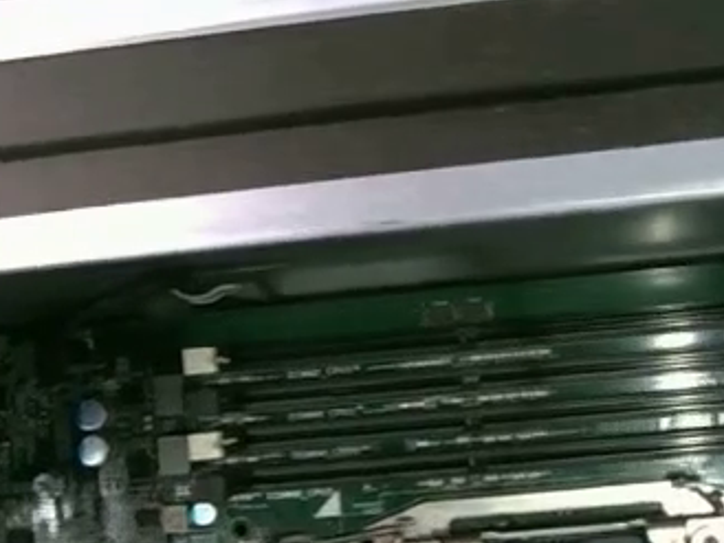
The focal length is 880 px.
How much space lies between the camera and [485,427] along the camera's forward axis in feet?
0.717

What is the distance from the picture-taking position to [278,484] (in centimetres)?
21.6

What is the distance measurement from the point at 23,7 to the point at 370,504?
171mm

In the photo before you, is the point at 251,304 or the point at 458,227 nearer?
the point at 458,227

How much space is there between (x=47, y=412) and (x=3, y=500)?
26 millimetres

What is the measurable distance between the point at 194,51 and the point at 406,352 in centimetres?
15.1

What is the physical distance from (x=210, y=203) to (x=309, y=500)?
15.4 cm

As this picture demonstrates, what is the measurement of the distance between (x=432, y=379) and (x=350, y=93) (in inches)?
5.91

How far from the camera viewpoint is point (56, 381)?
0.221 meters

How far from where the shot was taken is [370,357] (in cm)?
22.1

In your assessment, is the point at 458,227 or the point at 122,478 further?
the point at 122,478

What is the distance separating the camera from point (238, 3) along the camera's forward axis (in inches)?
10.06

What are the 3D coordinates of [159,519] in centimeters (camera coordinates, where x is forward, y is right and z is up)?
(21.6, -5.2, -6.4)

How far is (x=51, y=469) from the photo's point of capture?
218 mm

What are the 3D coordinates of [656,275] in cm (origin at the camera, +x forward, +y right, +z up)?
(22.3, 7.2, -0.2)

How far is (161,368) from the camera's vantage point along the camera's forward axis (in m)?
0.221

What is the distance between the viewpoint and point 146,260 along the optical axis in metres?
0.079

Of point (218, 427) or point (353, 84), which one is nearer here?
point (353, 84)

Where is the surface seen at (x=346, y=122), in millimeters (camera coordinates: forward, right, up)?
(78, -1, 13)

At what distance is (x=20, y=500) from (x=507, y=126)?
0.613 ft

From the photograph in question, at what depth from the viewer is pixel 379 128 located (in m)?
0.078
